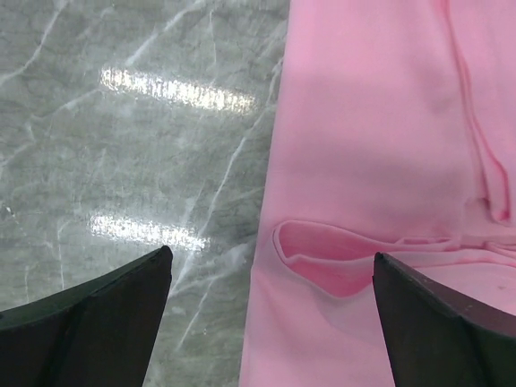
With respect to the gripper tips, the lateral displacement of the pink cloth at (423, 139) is 3.6 inches to the right.
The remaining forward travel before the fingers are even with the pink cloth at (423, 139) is 3.9 inches.
